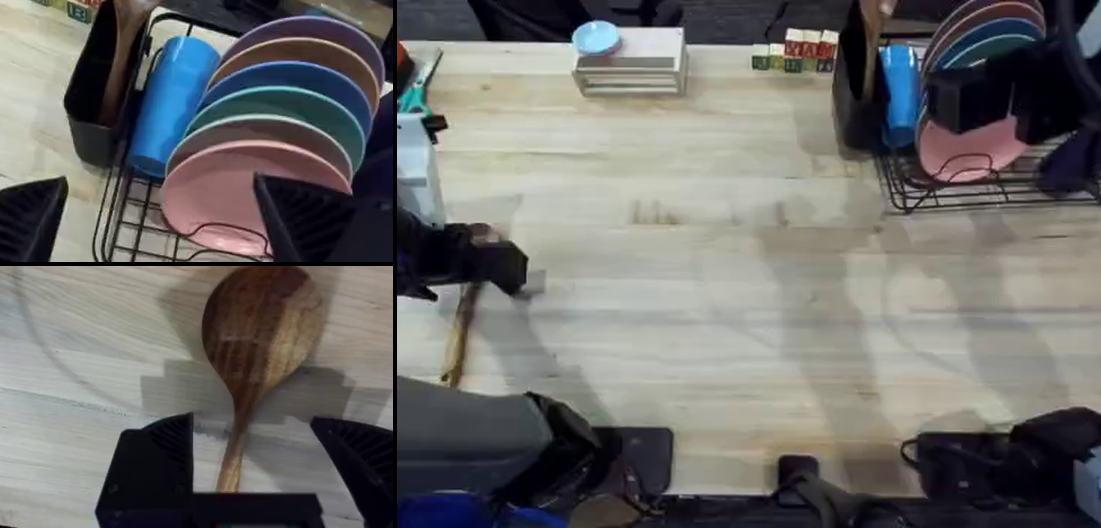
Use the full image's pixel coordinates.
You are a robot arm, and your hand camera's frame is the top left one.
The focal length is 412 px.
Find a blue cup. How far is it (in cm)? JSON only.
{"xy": [167, 101], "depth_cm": 43.1}
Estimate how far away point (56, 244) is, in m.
0.433
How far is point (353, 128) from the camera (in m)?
0.367
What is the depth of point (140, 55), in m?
0.400
